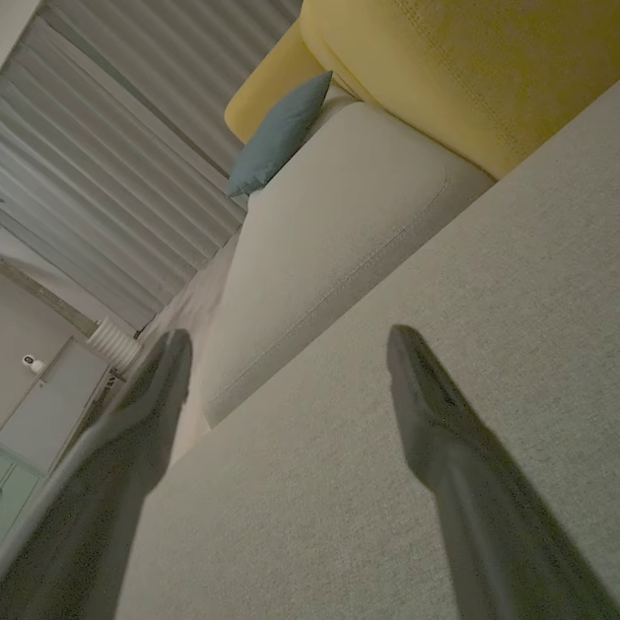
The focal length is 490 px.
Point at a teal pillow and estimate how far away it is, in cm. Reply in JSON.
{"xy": [275, 143], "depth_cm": 171.3}
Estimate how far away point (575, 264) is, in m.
0.28
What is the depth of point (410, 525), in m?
0.25
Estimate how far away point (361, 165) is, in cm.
89.9
